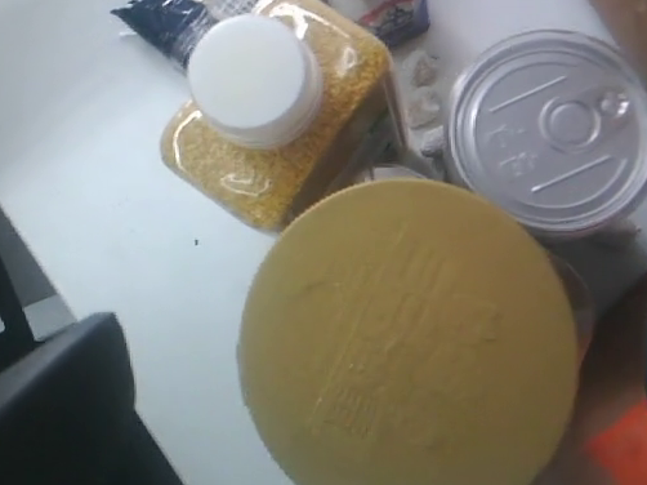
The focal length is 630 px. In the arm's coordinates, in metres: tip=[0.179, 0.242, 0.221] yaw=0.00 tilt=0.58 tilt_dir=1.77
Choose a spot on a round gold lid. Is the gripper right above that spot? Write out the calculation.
Round gold lid: at (407, 347)
Where the gripper would land: (398, 358)
Gap right in the image ~ 0.003 m
Gap up in the image ~ 0.003 m
Image right, in the arm's axes = (cos(yaw), sin(yaw)) = (cos(0.00), sin(0.00)) = (1.000, 0.000)
Image up, in the arm's axes = (-sin(yaw), cos(yaw)) = (0.000, 1.000)
Move = gap right * image right + gap up * image up = 0.003 * (1.000, 0.000) + 0.003 * (0.000, 1.000) = (0.003, 0.003) m
Target = tip + move = (0.179, 0.242) + (0.003, 0.003) = (0.182, 0.245) m
Distance to move = sqrt(0.003**2 + 0.003**2) = 0.004 m
Lined up (within 0.02 m)? 0.004 < 0.02, so yes
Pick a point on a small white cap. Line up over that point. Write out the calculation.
Small white cap: at (255, 80)
Where the gripper would land: (398, 358)
Gap right in the image ~ -0.043 m
Gap up in the image ~ 0.080 m
Image right, in the arm's axes = (cos(yaw), sin(yaw)) = (cos(0.00), sin(0.00)) = (1.000, 0.000)
Image up, in the arm's axes = (-sin(yaw), cos(yaw)) = (0.000, 1.000)
Move = gap right * image right + gap up * image up = -0.043 * (1.000, 0.000) + 0.080 * (0.000, 1.000) = (-0.043, 0.080) m
Target = tip + move = (0.179, 0.242) + (-0.043, 0.080) = (0.136, 0.322) m
Distance to move = sqrt((-0.043)**2 + 0.080**2) = 0.091 m
Lined up already (within 0.02 m)? 0.091 >= 0.02, so no
